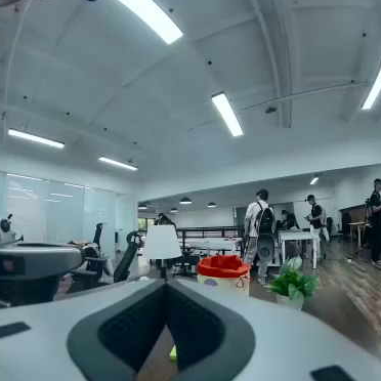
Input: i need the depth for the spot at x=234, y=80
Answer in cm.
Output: About 256.9 centimeters.
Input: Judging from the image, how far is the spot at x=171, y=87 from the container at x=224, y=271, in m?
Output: Around 3.316 meters.
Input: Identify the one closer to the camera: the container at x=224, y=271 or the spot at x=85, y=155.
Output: Going with the container at x=224, y=271.
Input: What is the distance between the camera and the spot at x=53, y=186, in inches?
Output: Estimated at 128.6 inches.
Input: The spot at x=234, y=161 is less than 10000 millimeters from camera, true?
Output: Yep
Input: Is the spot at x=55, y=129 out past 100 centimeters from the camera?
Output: Yep
